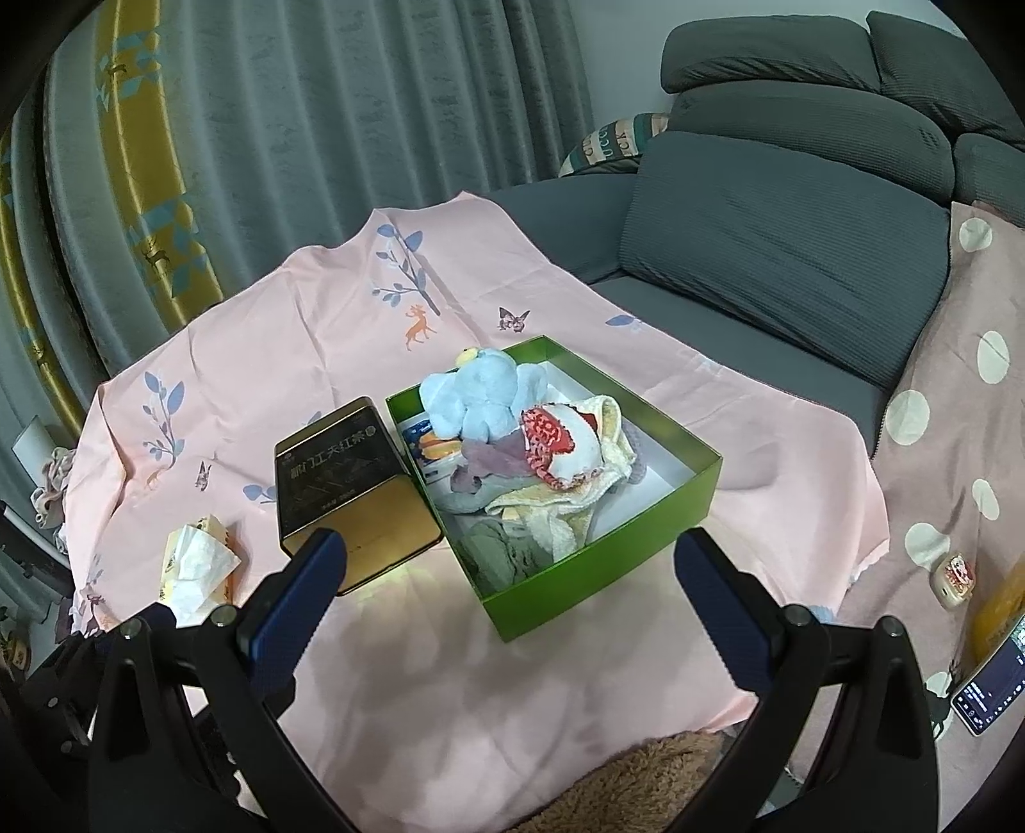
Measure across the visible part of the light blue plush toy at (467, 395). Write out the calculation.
Actual size ≈ 13.2 cm
Edges: (420, 395), (544, 395)
Size in the image = 544 − 420 = 124 px
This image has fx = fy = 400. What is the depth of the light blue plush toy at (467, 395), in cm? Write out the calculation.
Distance = focal length × actual size / size in the image = 400 × 13.2 / 124 = 42.6 cm
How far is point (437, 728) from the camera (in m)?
0.209
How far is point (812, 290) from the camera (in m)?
0.448
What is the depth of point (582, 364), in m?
0.407
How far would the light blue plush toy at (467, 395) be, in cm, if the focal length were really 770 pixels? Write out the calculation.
Distance = focal length × actual size / size in the image = 770 × 13.2 / 124 = 82.0 cm
